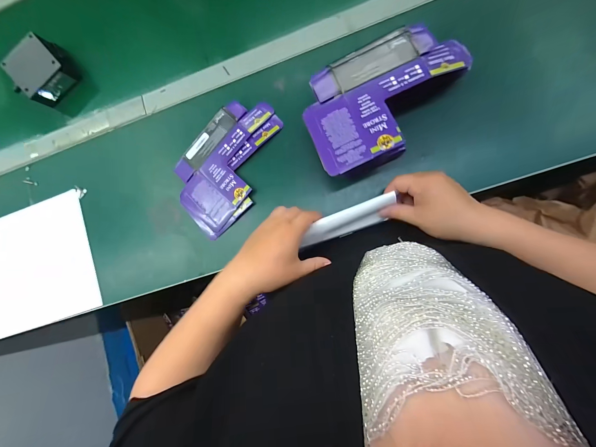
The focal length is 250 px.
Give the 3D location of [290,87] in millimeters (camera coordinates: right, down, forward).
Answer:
(-12, -222, 408)

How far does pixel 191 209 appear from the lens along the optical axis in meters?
0.42

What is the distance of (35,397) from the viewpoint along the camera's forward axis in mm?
952

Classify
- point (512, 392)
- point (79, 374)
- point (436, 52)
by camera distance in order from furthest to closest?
point (79, 374) > point (436, 52) > point (512, 392)

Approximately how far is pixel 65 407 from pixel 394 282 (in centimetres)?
149.5

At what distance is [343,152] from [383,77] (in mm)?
106

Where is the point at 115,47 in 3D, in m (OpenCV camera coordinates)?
(-0.429, -0.415, 0.588)

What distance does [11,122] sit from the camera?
28.53 inches

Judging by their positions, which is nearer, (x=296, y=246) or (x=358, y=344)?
(x=358, y=344)

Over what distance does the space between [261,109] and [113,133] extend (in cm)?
27.5

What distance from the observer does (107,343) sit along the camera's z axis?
114.0 centimetres

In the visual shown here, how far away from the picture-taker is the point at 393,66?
31.3cm

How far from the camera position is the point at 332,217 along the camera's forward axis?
0.34 m

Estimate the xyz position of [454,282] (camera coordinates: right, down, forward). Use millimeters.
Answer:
(123, 46, 197)

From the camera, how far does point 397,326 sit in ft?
0.65

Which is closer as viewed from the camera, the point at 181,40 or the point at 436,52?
the point at 436,52

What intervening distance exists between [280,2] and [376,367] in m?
0.95

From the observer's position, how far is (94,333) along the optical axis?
3.621 ft

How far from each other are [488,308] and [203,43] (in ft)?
3.00

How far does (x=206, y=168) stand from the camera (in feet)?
1.33

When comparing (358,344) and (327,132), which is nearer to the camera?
(358,344)

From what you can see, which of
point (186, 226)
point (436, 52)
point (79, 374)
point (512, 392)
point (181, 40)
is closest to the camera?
point (512, 392)

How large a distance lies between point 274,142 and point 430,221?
0.835ft
